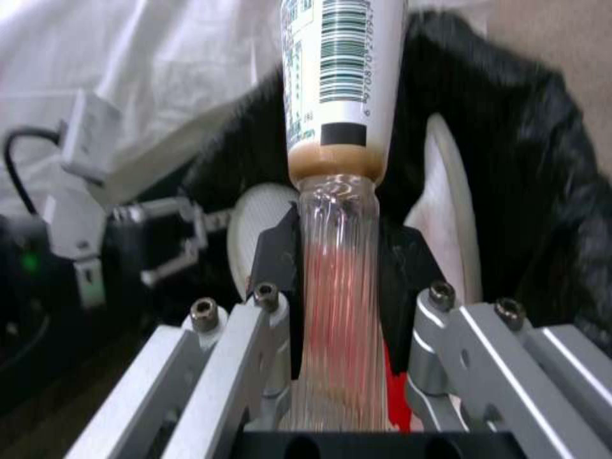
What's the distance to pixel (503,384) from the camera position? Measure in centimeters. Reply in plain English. The camera is separated from pixel (503,384) by 5.9 centimeters.
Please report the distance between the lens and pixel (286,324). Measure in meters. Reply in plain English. The z-distance from the camera to pixel (286,324) is 0.082 meters.
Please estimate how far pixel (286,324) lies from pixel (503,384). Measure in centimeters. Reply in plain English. The distance of pixel (286,324) from pixel (503,384) is about 4.9 centimeters.
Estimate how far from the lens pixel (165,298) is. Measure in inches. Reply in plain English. The estimated depth of pixel (165,298) from the camera is 8.1 inches.
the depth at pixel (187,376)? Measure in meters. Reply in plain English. Seen from the camera, pixel (187,376) lies at a depth of 0.071 meters.
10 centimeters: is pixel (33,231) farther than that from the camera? Yes.
